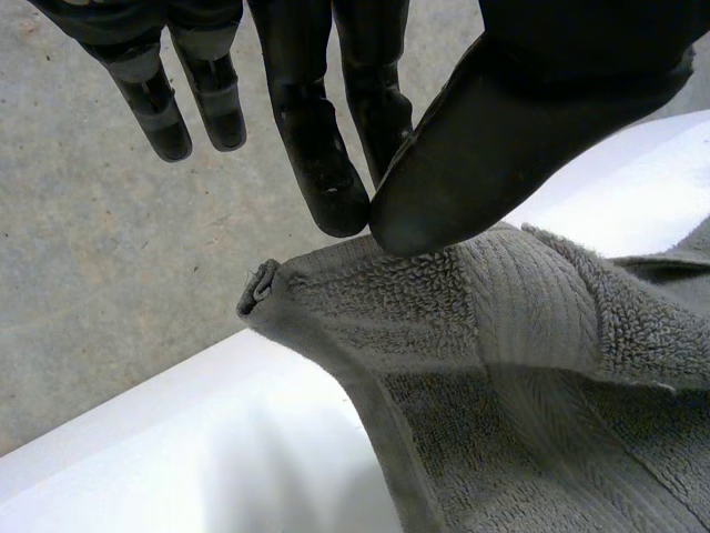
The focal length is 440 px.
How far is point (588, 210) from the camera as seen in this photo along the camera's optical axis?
1.786 ft

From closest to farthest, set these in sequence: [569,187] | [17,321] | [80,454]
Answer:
[80,454] < [17,321] < [569,187]

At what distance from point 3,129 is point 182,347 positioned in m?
0.306

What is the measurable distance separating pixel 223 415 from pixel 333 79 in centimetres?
46.1

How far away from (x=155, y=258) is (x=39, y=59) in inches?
9.53

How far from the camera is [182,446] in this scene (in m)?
0.339

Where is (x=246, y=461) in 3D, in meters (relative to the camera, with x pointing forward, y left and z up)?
(0.292, 0.074, -0.129)

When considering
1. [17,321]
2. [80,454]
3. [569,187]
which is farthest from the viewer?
[569,187]

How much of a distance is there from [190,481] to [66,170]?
38.6 cm

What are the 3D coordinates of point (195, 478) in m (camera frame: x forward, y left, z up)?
(0.291, 0.108, -0.140)

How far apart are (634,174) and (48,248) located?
0.749m

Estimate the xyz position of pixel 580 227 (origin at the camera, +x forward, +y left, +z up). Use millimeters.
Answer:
(508, -264, 51)

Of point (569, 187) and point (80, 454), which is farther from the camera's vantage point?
point (569, 187)

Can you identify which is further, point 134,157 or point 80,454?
point 134,157

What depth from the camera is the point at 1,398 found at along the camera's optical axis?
1.584 ft

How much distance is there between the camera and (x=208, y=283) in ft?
1.841

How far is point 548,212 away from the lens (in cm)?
58.6

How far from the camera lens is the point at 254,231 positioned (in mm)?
579

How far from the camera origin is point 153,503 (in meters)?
0.280

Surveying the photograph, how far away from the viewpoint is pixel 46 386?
499mm

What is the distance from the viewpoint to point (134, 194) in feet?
1.692

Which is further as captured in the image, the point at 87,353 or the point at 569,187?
the point at 569,187

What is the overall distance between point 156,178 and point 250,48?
0.668ft
